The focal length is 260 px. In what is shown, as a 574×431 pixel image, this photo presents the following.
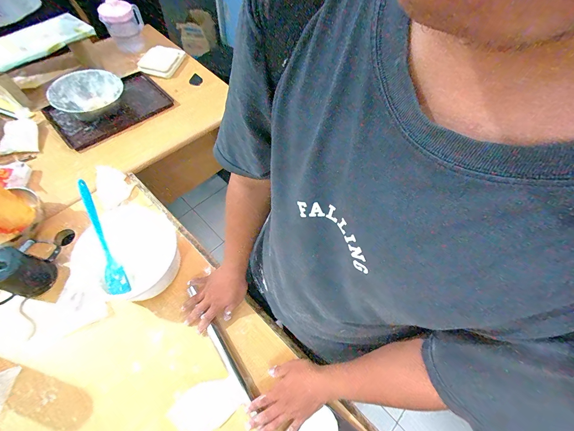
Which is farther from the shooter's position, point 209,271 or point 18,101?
point 18,101

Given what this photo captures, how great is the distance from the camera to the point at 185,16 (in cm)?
164.3

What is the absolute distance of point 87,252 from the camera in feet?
1.969

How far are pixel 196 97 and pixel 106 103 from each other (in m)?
0.312

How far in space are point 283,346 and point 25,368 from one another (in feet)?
1.812

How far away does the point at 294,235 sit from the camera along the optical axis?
0.294 metres

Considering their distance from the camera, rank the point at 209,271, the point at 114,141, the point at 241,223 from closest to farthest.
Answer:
the point at 241,223, the point at 209,271, the point at 114,141

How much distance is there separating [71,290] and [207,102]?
0.819 meters

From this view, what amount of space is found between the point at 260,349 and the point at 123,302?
338mm

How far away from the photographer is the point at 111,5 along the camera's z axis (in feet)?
3.558

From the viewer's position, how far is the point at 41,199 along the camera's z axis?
76.9cm

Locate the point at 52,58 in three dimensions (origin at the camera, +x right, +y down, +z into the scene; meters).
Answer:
(-0.842, -0.564, 0.937)

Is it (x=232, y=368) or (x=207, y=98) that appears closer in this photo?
(x=232, y=368)

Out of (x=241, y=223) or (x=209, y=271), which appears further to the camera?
(x=209, y=271)

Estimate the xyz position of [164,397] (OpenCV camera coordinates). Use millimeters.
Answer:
(-260, 386, 554)

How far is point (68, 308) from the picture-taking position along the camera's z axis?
23.93 inches

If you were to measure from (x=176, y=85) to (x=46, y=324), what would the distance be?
35.21 inches

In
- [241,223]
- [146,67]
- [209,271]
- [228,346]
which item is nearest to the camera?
[241,223]

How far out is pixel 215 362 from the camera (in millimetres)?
584

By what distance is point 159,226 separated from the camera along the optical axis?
0.740 metres

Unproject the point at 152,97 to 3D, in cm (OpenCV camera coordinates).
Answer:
(-52.5, -45.9, 101.6)

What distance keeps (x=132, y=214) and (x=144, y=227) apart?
0.204ft

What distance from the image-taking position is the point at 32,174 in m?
0.788
